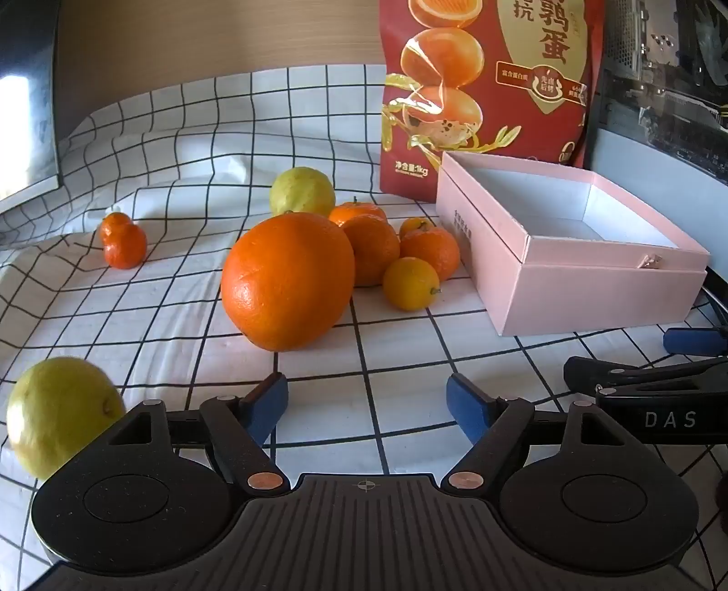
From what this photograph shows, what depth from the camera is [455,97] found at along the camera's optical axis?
0.962ft

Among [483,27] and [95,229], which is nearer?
[483,27]

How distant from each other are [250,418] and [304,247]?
0.275ft

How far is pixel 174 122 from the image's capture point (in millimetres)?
347

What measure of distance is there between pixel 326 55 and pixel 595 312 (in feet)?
1.290

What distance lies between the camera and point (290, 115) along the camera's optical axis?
372mm

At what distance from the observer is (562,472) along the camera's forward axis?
2.11 inches

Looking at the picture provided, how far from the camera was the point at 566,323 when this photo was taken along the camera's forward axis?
0.185m

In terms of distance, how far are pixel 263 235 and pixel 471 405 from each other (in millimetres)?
120

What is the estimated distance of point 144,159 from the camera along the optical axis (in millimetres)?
321

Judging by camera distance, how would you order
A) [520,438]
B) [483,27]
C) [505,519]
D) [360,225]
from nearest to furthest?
[505,519], [520,438], [360,225], [483,27]

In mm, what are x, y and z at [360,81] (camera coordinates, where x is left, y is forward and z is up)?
(5, 356, 267)

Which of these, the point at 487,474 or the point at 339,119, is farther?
the point at 339,119

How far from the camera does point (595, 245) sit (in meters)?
0.154

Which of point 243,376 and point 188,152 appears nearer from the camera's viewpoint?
point 243,376

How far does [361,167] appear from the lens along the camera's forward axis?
1.248 ft

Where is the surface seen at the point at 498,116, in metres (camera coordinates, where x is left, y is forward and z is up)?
(-0.138, 0.293, 0.188)

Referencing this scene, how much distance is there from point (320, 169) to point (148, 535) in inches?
14.85

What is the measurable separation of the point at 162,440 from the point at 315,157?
1.165 feet

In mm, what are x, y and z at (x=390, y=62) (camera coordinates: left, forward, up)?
(-28, 305, 258)

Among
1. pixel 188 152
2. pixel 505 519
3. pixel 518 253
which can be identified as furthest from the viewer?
pixel 188 152

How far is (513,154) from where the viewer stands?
312mm

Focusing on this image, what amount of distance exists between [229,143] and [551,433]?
1.265 ft
